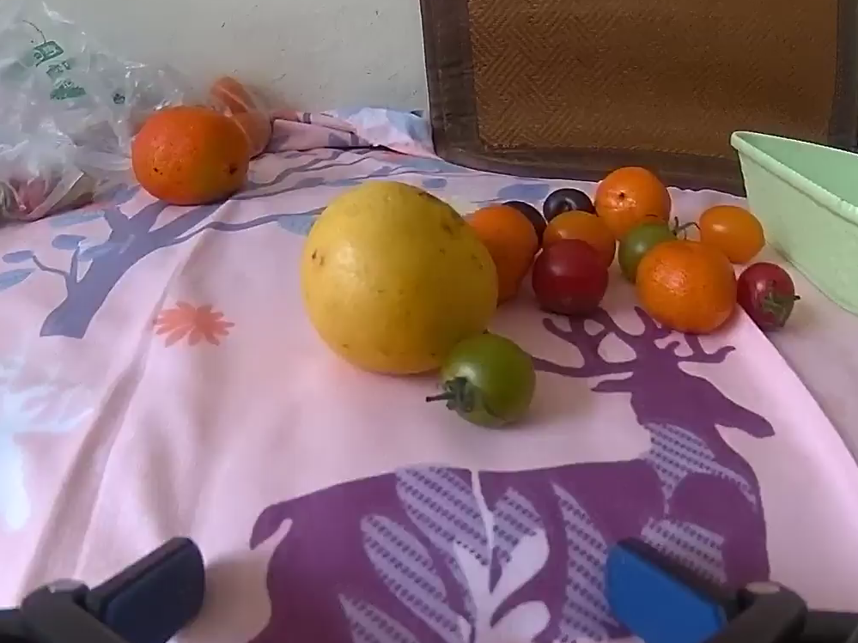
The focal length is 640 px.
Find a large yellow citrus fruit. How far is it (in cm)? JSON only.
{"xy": [398, 279], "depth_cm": 18.5}
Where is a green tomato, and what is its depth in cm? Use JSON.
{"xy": [489, 376], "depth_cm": 18.2}
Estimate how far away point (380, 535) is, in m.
0.16
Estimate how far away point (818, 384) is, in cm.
21.2
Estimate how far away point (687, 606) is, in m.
0.10
